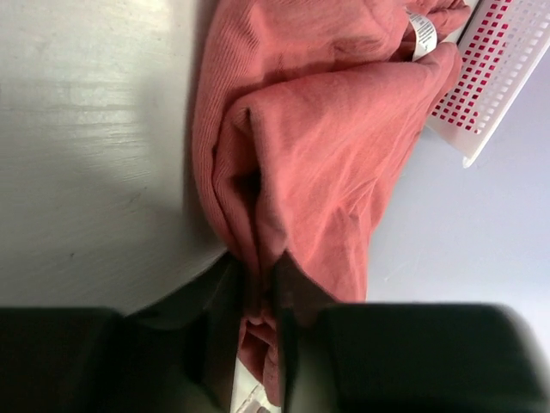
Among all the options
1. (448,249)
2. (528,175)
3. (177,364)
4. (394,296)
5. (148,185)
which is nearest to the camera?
(177,364)

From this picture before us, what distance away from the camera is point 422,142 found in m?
0.767

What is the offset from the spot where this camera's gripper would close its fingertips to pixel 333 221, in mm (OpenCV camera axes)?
(41, -11, 42)

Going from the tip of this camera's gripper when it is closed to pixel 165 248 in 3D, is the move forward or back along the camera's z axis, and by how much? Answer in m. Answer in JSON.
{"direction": "back", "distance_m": 0.037}

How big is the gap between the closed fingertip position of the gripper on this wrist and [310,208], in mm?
31

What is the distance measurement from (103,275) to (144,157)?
1.41 inches

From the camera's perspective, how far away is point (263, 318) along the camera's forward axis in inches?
5.19

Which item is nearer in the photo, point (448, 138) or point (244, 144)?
point (244, 144)

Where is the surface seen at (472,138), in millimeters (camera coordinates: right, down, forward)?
(293, -108, 486)

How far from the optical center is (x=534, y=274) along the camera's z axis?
73.5cm

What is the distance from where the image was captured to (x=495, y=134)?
698 millimetres

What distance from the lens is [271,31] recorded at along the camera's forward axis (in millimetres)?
96

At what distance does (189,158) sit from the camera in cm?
10.0

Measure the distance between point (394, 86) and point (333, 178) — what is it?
0.052m

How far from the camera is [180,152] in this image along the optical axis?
0.312 feet

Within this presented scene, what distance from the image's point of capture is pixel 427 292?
86.3cm

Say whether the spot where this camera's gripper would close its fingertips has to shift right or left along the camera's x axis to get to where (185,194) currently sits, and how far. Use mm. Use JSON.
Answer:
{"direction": "left", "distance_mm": 22}

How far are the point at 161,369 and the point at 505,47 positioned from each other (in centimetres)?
57.9

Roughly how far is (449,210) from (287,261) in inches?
30.78

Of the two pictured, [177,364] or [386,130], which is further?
[386,130]

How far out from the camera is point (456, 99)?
497mm

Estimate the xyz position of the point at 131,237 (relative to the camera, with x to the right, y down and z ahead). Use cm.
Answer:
(-4.0, 0.7, 9.5)

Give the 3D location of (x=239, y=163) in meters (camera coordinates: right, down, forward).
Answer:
(-0.010, -0.015, 0.106)

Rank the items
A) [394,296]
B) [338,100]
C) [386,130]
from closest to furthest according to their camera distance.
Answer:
[338,100], [386,130], [394,296]

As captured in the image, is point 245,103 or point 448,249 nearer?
point 245,103

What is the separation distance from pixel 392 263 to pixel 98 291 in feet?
2.891

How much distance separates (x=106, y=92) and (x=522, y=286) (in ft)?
3.060
